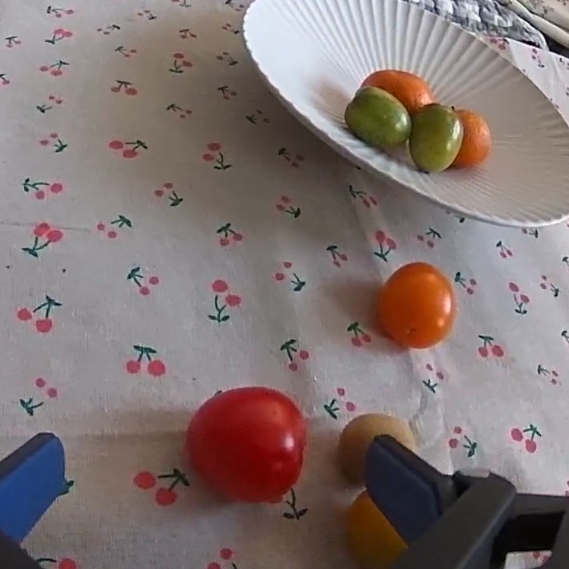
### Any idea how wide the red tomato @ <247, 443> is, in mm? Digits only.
35

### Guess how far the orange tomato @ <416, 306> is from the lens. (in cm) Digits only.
21.5

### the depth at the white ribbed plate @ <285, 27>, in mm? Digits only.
296

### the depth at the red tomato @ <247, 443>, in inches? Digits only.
6.0

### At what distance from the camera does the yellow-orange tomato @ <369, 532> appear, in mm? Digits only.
162

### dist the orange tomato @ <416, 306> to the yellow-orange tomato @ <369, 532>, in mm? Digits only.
94

